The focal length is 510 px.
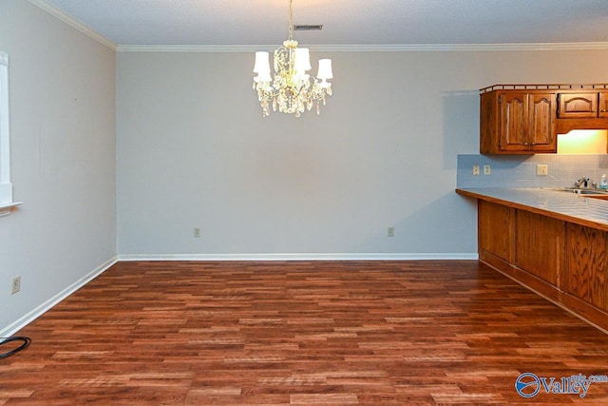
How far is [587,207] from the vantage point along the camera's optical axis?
3766mm

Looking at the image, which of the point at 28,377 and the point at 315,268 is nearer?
the point at 28,377

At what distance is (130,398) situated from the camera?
2.56 metres

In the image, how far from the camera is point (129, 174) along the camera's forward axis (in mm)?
5746

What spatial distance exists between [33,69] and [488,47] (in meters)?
4.49

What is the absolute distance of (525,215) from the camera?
4719 mm

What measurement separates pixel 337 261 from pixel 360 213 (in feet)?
1.99

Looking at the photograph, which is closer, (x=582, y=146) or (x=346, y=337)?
(x=346, y=337)

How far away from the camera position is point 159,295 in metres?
4.45

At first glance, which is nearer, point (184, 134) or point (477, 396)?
point (477, 396)

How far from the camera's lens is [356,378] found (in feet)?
9.15

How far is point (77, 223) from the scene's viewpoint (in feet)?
15.2

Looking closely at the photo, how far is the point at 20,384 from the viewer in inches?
106

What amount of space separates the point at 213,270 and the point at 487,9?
11.6 ft

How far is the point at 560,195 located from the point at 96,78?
4.62m

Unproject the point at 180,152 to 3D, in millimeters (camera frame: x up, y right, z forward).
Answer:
(563, -1385, 5746)

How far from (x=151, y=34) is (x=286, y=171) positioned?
198cm

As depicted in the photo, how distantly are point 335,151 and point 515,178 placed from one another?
2.03 meters

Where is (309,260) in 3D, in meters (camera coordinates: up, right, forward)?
(-0.65, 0.06, 5.82)

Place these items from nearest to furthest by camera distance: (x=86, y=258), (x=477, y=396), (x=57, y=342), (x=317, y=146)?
(x=477, y=396) → (x=57, y=342) → (x=86, y=258) → (x=317, y=146)

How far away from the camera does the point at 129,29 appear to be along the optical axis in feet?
16.1

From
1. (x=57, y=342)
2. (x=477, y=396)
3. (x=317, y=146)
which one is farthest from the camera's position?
(x=317, y=146)

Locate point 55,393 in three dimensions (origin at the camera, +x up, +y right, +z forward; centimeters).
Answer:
(-97, -127, 262)
